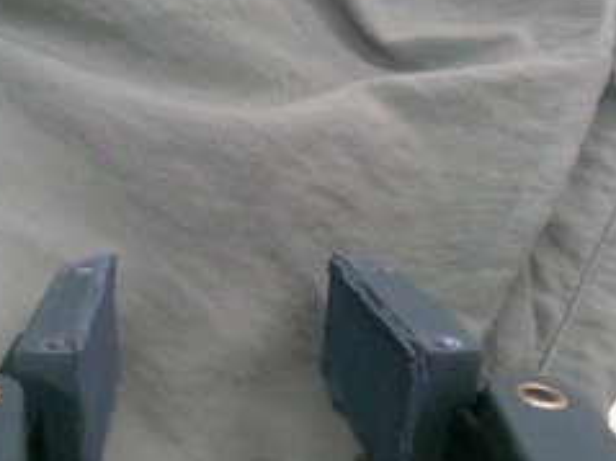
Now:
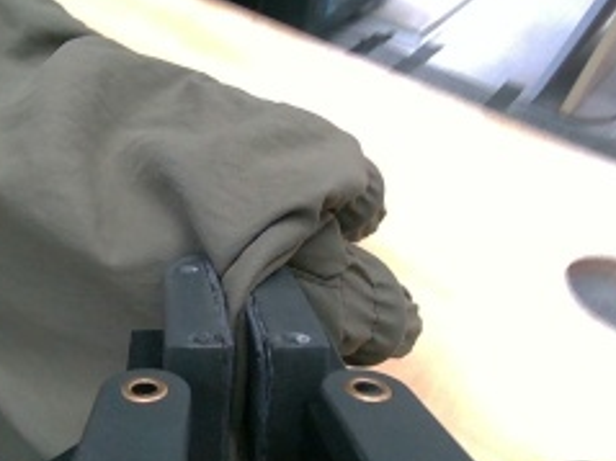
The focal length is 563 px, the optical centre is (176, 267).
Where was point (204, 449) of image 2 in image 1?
on the gripper
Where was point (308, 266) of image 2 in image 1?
moved
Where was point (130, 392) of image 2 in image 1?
on the gripper
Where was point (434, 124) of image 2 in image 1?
out of view
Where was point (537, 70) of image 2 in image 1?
out of view
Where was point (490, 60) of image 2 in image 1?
out of view
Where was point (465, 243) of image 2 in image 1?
out of view
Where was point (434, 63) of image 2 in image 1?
out of view
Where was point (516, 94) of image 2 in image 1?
out of view
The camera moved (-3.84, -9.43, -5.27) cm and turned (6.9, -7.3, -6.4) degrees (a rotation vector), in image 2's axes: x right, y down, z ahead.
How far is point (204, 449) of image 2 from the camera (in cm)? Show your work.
Same point in image 1: it moves with the camera, so can't triangulate
Estimated depth ~ 7.9 cm
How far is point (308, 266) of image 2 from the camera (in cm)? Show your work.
Same point in image 1: it moved, so can't triangulate
Estimated depth ~ 10.8 cm
